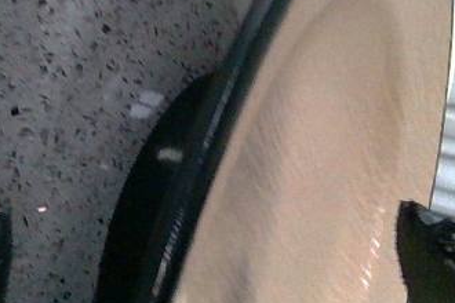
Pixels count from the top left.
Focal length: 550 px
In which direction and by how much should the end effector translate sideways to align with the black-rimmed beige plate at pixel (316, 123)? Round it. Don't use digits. five centimetres right
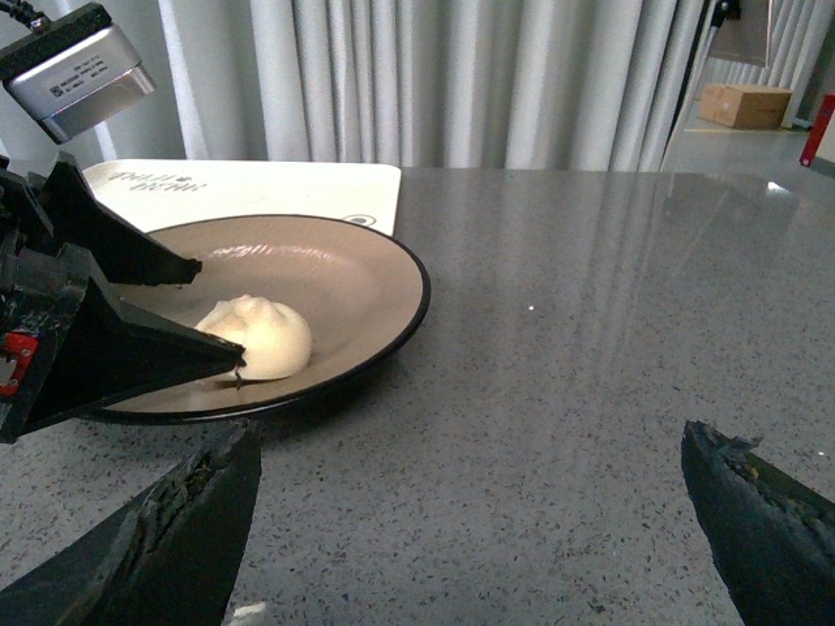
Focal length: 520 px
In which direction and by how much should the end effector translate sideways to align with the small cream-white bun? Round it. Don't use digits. seven centimetres left
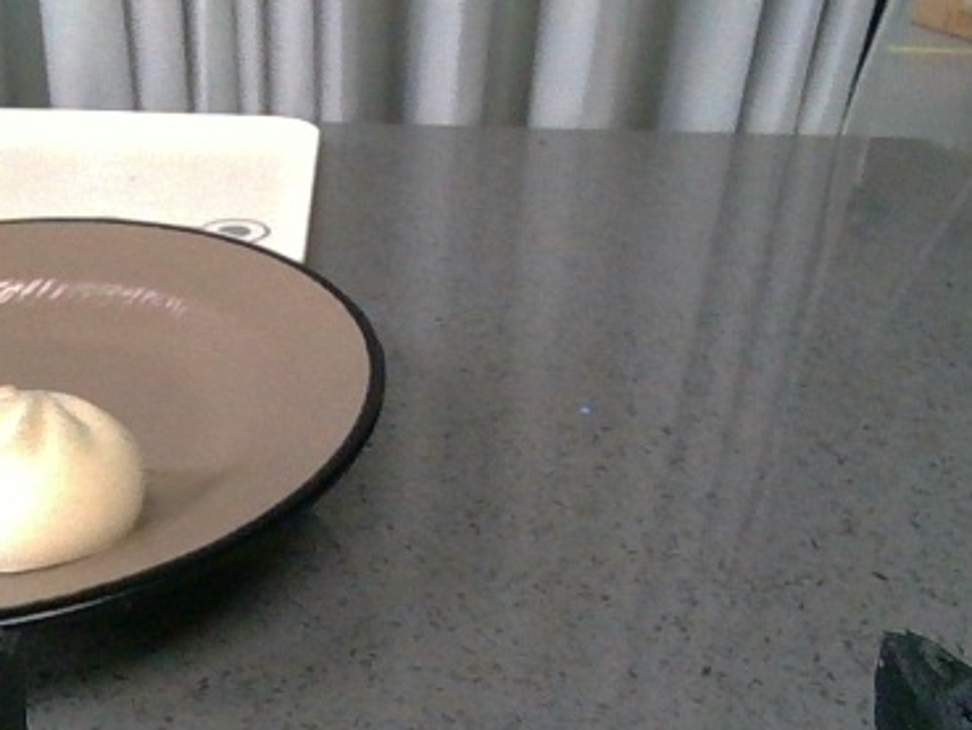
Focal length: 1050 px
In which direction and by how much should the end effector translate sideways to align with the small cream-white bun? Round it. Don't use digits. eight centimetres left
